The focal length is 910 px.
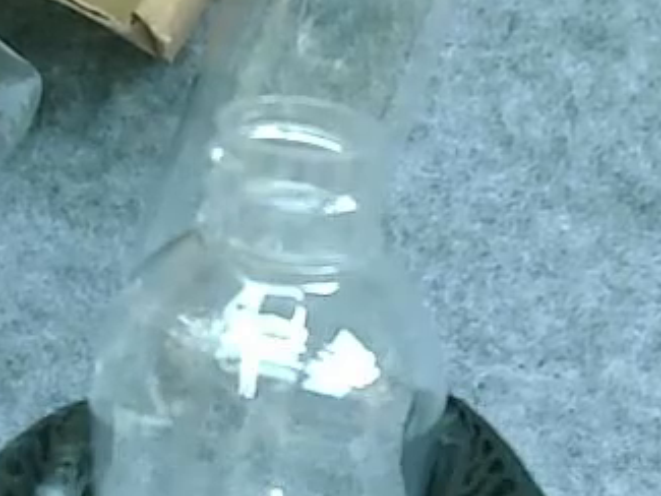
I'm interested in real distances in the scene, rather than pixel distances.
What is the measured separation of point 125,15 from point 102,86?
0.01m

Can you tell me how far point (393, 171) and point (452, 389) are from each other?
0.162ft

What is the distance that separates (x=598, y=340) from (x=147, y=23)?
0.12m

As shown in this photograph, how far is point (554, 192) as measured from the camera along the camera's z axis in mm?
201

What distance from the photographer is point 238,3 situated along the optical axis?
0.591ft

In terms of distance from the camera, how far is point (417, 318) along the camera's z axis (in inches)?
7.87

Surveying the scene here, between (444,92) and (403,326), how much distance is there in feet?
0.17

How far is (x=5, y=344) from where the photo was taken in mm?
193

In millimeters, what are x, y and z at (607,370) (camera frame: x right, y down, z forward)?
(60, 27, 204)

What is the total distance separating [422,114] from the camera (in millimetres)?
197

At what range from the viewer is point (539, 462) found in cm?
20.5

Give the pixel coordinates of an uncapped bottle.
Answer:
(263, 356)

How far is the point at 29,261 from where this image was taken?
0.19m

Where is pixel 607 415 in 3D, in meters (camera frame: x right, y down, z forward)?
(0.061, 0.037, 0.205)

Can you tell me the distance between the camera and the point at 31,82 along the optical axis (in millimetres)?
167
